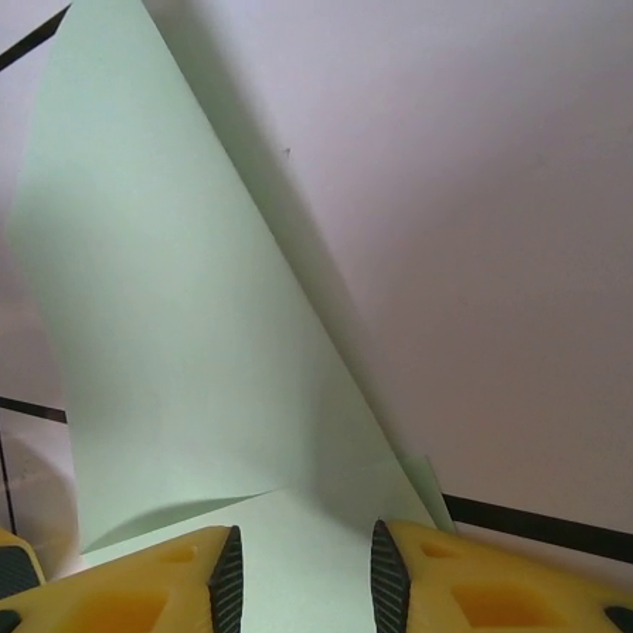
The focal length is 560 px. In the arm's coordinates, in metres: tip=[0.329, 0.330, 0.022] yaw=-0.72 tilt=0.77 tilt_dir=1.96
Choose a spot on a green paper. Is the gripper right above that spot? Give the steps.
Green paper: pixel (308, 626)
Where the gripper would land: (344, 530)
Gap right in the image ≈ -0.010 m
Gap up in the image ≈ -0.023 m
Image right, in the arm's axes = (cos(yaw), sin(yaw)) = (cos(-0.72), sin(-0.72)) = (0.752, -0.659)
Image up, in the arm's axes = (-sin(yaw), cos(yaw)) = (0.659, 0.752)
Move = gap right × image right + gap up × image up = -0.010 × (0.752, -0.659) + (-0.023) × (0.659, 0.752) = (-0.023, -0.011) m
Target = tip + move = (0.329, 0.330) + (-0.023, -0.011) = (0.306, 0.319) m
Distance to move = √((-0.023)² + (-0.011)²) = 0.025 m
Lined up (within 0.02 m)? 0.025 ≥ 0.02, so no
